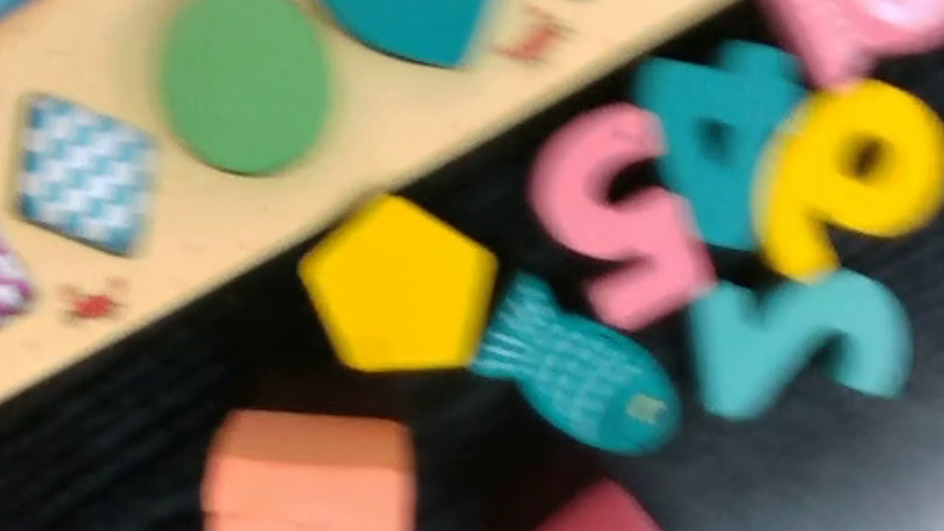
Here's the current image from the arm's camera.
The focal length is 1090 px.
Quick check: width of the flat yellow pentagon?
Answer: About 1.5in.
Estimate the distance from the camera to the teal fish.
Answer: About 9.1in.
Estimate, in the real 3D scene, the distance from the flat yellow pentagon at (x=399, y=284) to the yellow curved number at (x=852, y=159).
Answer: About 3.8in.
